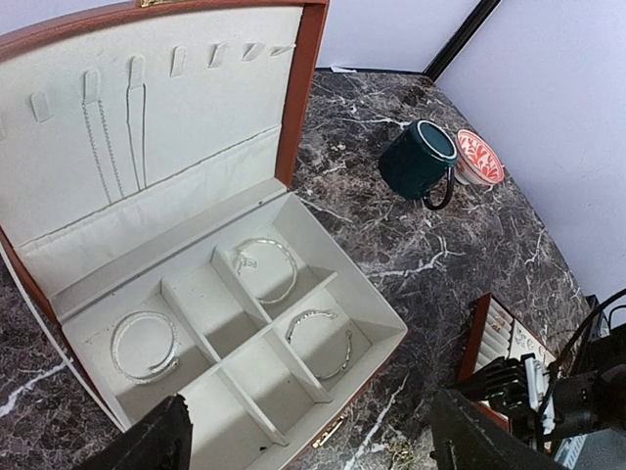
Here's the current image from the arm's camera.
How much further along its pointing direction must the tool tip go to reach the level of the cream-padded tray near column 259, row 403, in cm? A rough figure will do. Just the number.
12
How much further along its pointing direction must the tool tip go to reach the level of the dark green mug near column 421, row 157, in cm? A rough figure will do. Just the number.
35
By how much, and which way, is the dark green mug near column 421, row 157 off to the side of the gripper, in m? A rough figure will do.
right: 0.15
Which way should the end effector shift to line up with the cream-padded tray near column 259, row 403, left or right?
left
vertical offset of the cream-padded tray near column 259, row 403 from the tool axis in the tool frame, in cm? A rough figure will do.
down: 15
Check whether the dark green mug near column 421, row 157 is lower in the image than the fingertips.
no
